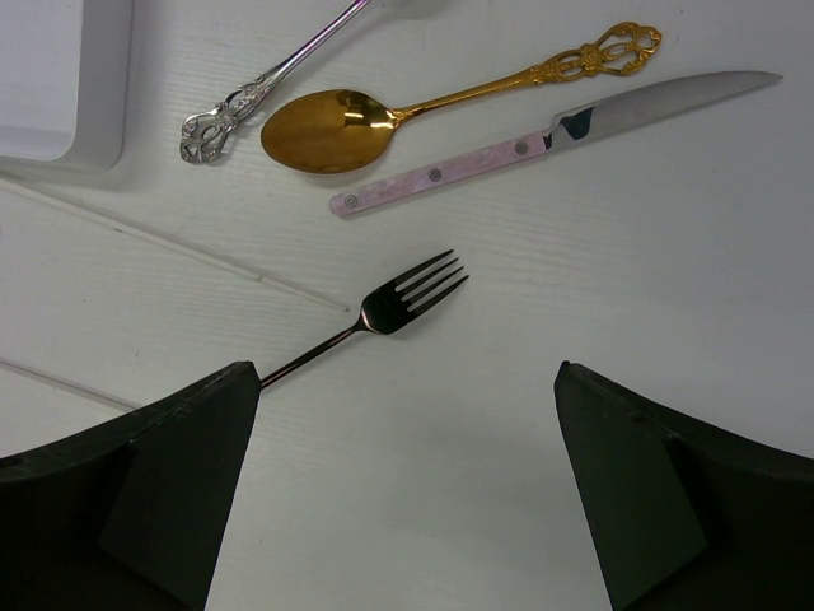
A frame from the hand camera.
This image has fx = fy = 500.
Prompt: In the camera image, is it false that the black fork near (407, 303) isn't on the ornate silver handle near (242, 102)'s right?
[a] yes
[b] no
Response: a

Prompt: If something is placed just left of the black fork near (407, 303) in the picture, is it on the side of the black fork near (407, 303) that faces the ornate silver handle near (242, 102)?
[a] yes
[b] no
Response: a

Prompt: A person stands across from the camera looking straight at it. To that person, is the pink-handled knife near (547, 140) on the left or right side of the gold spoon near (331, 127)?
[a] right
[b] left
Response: b

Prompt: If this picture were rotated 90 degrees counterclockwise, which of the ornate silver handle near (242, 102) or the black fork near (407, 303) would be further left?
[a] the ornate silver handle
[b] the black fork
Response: a

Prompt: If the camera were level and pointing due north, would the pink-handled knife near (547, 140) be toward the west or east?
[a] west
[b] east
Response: b

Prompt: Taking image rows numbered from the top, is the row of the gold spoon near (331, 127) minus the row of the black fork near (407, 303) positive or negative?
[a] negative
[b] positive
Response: a

